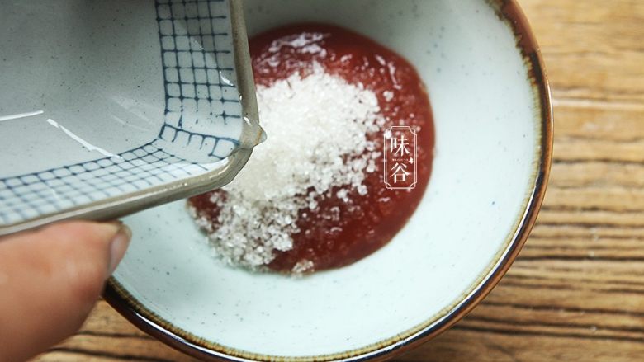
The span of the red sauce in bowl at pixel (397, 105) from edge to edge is 6.6 cm.
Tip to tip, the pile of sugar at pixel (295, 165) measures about 5.8 cm.
